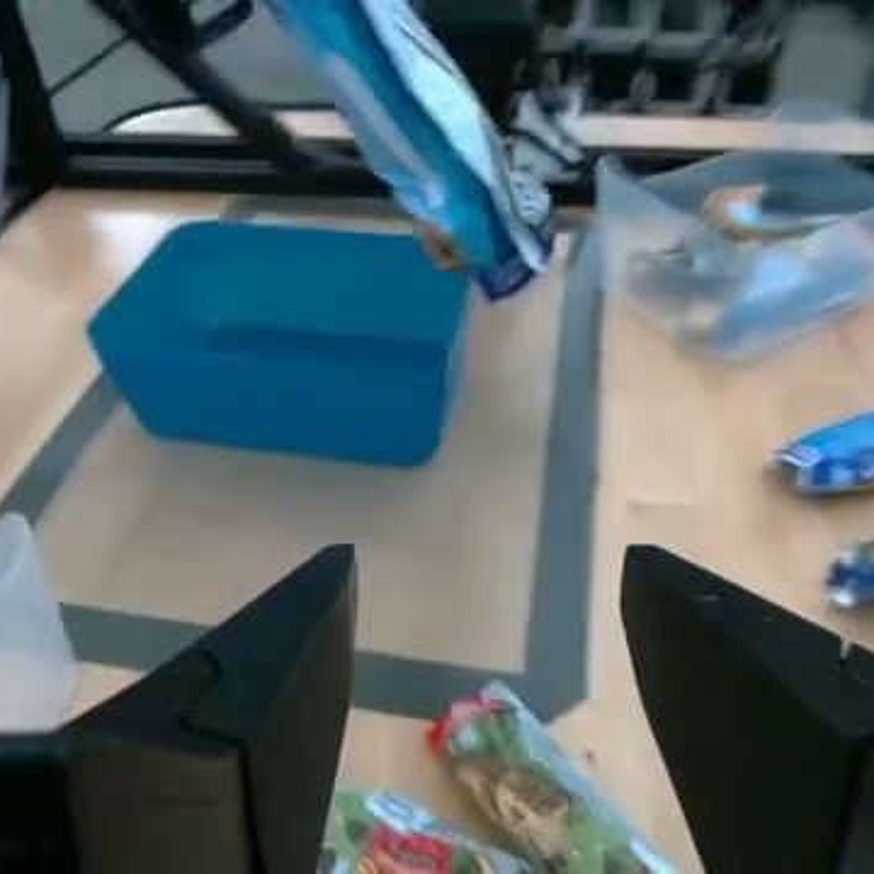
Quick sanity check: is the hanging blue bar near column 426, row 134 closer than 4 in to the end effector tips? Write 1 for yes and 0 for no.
0
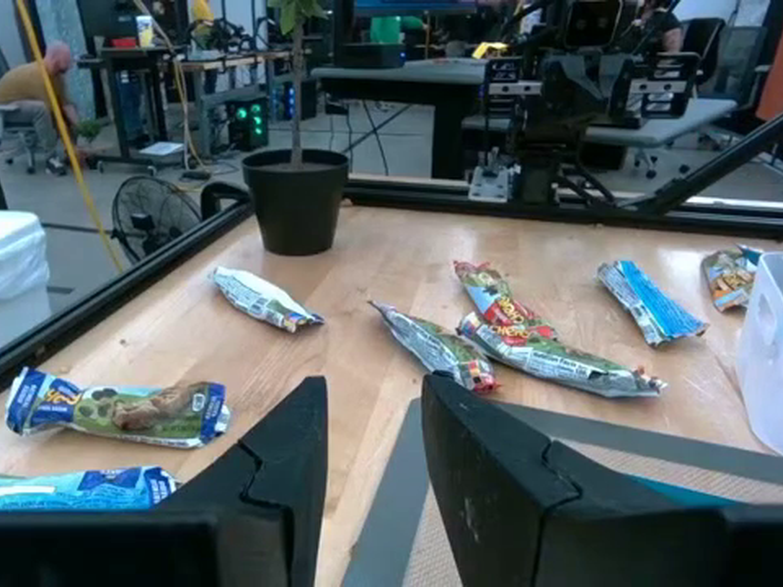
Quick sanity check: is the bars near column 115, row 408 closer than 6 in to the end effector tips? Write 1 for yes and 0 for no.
0
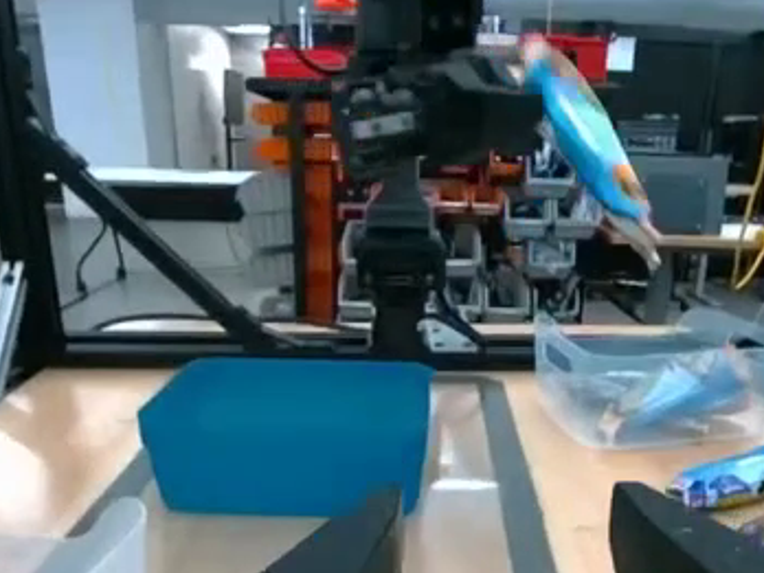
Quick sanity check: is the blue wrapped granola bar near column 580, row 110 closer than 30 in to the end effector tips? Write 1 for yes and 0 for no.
1
